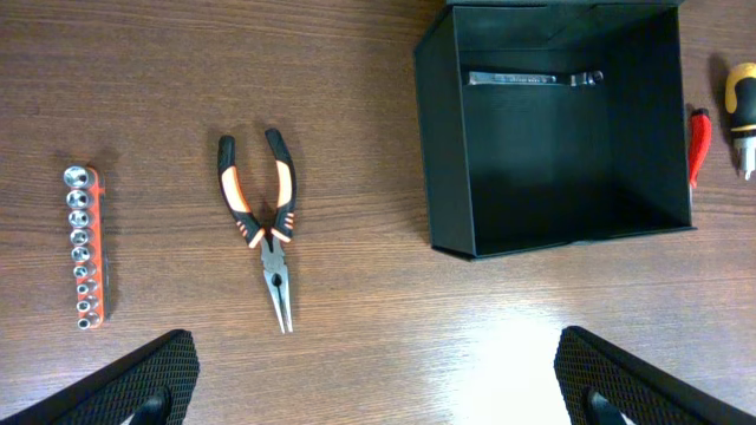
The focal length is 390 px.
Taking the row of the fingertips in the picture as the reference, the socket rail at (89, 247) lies above it.
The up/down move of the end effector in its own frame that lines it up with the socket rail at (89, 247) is 73 millimeters down.
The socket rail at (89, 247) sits 281 millimeters from the gripper's fingertips.
